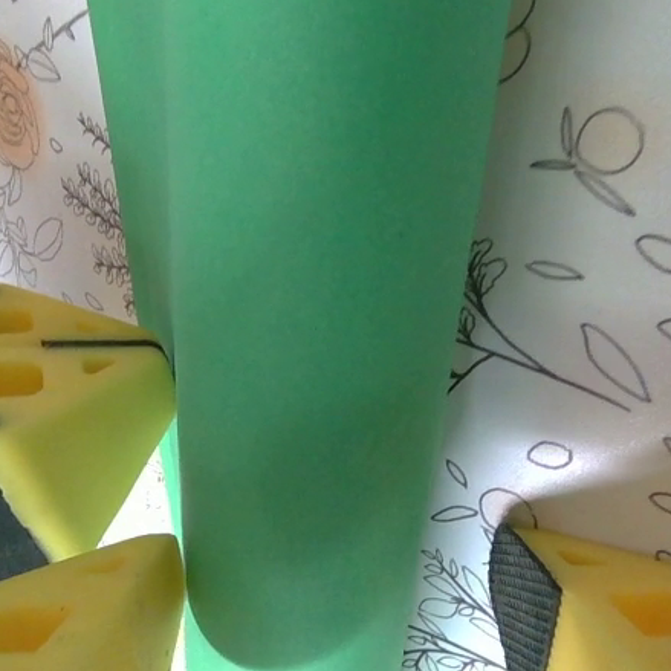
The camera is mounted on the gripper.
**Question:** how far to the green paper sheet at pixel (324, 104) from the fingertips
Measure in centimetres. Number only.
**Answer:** 6.8

